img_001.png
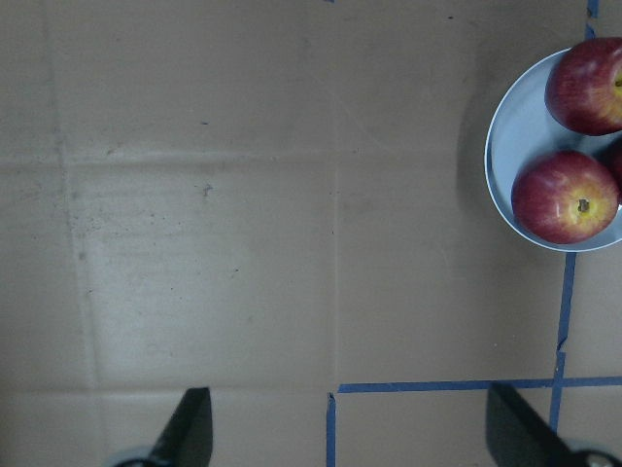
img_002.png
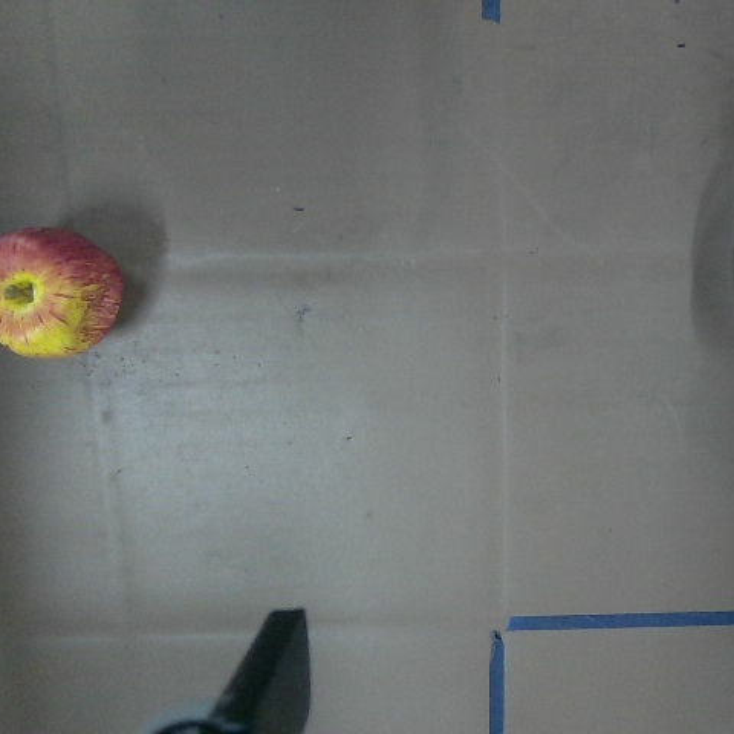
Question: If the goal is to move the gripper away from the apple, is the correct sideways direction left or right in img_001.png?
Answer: left

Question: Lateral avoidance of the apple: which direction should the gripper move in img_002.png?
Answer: right

